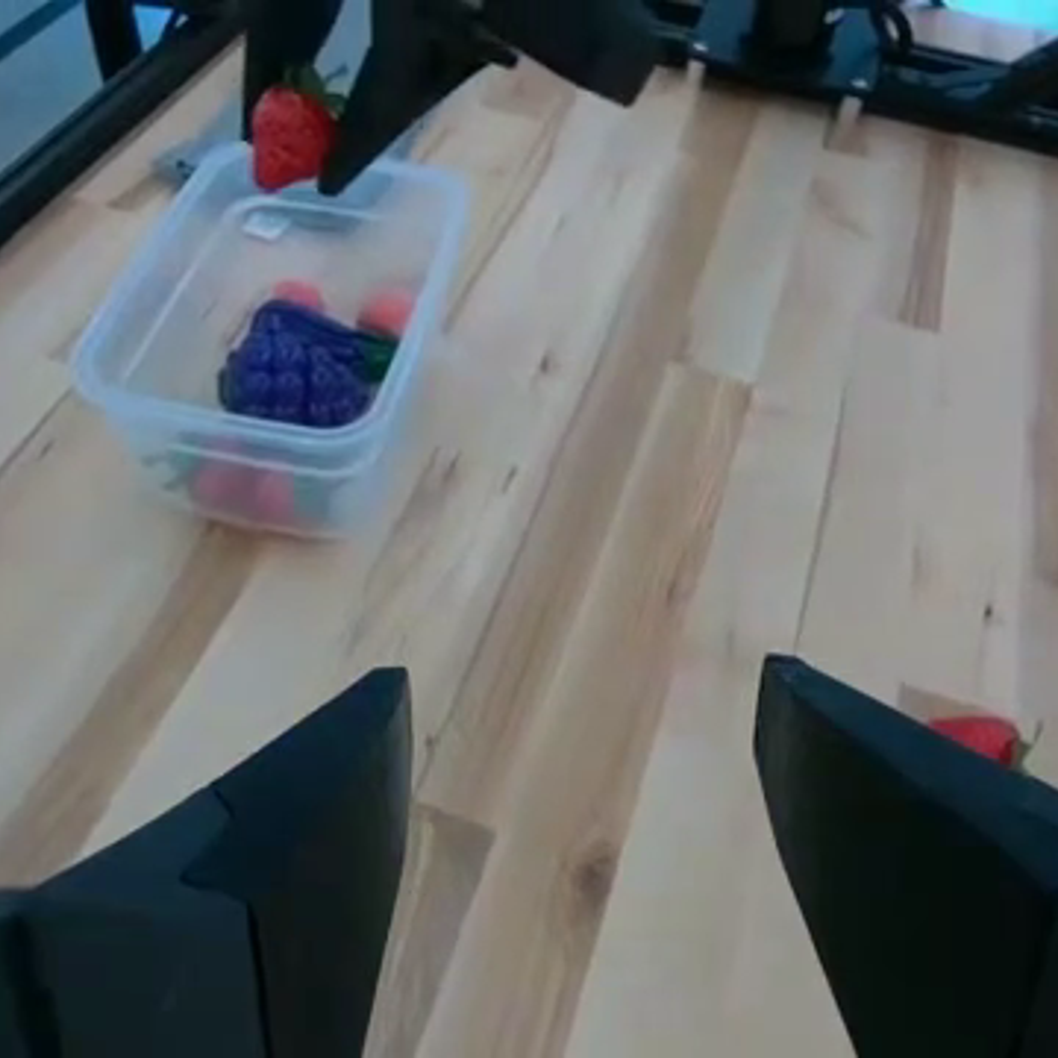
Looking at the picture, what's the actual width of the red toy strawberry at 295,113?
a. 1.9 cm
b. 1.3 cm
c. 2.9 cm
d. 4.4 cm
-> c
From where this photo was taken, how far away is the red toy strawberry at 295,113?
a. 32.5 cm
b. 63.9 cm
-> a
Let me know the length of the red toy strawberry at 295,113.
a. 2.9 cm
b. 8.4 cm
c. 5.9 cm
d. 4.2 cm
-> d
